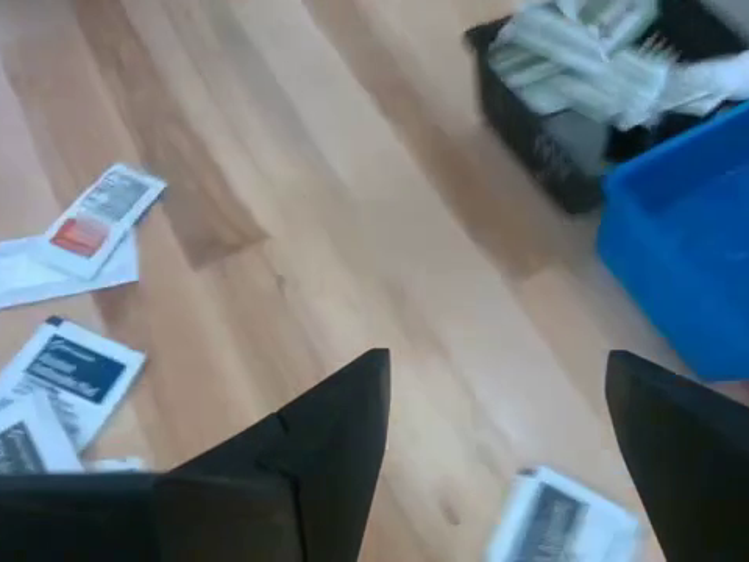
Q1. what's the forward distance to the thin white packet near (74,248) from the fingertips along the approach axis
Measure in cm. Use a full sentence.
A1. In the pointing direction, the distance still to close between the jaws and the thin white packet near (74,248) is 13.6 centimeters.

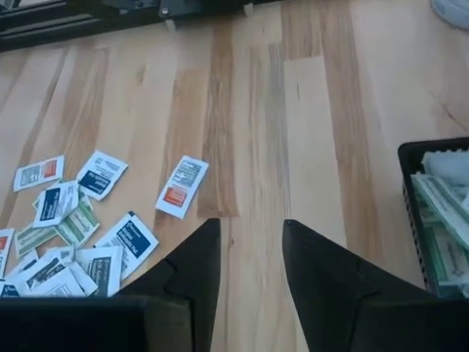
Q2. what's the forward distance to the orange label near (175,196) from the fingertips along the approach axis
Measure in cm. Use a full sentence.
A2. In the pointing direction, the distance still to close between the jaws and the orange label near (175,196) is 19.2 centimeters.

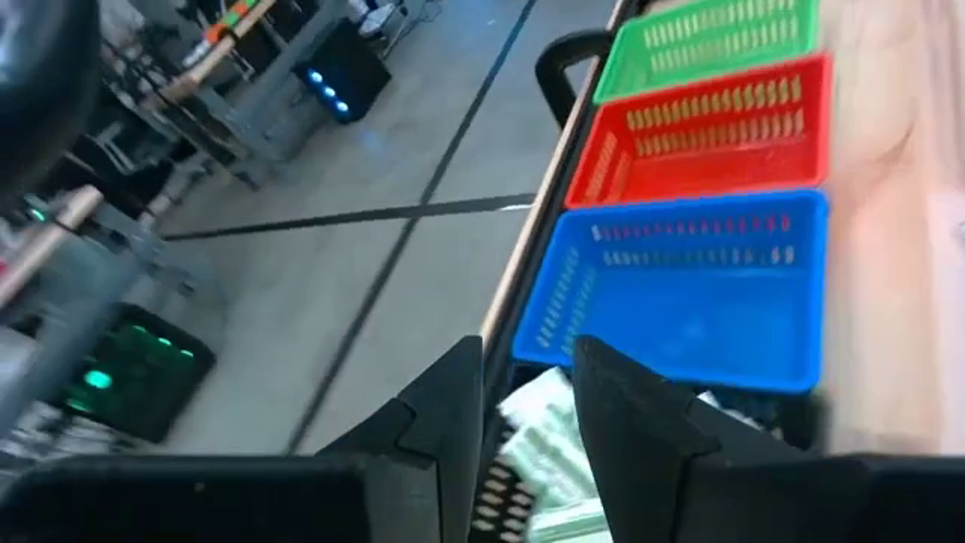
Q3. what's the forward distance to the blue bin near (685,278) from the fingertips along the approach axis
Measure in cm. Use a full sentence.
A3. In the pointing direction, the distance still to close between the jaws and the blue bin is 20.5 centimeters.

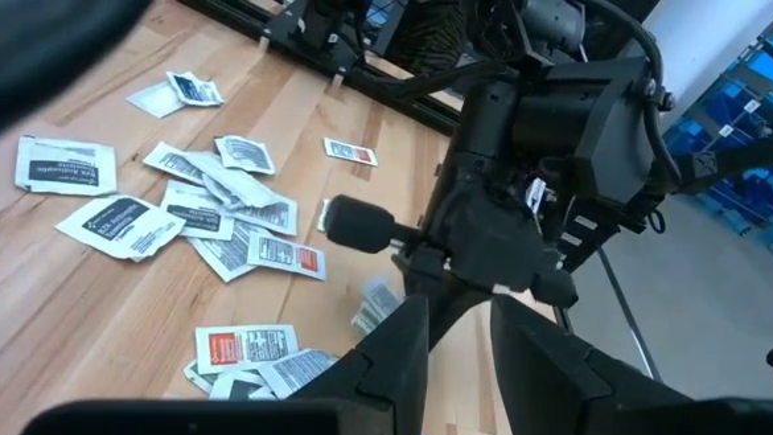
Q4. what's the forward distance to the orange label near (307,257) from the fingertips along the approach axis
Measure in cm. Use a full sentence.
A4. In the pointing direction, the distance still to close between the jaws and the orange label near (307,257) is 22.3 centimeters.

